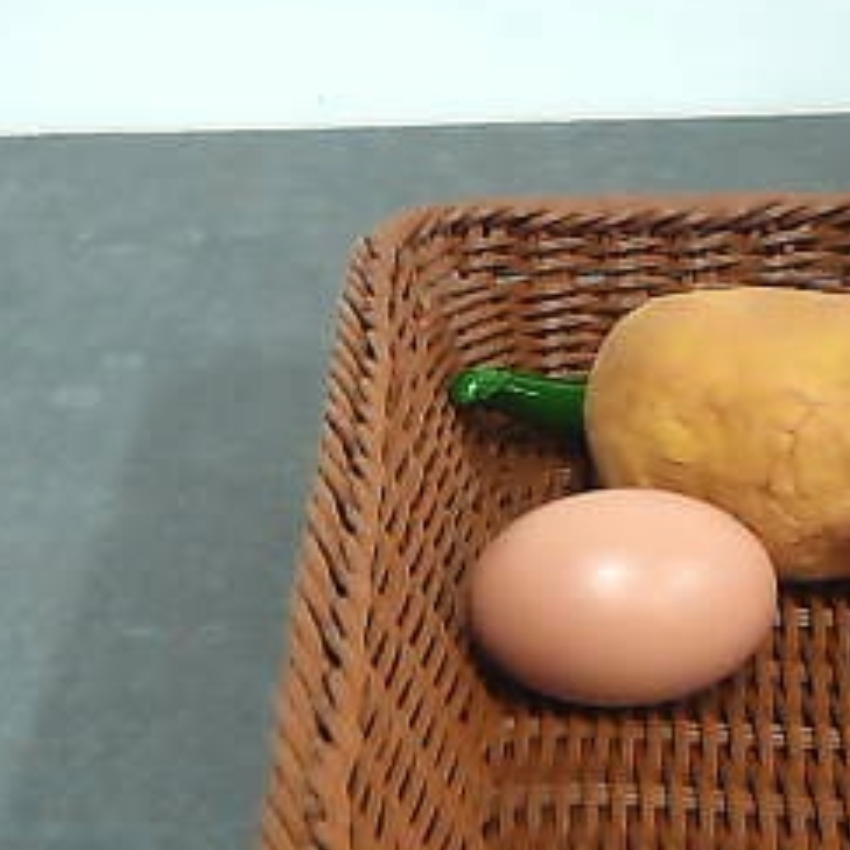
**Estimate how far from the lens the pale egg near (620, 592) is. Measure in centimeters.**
30.0 centimeters

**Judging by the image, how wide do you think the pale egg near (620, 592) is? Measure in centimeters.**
5.9 centimeters

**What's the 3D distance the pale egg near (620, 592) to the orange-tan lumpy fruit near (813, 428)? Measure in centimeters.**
6.0 centimeters

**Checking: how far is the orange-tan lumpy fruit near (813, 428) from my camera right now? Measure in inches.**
12.7 inches

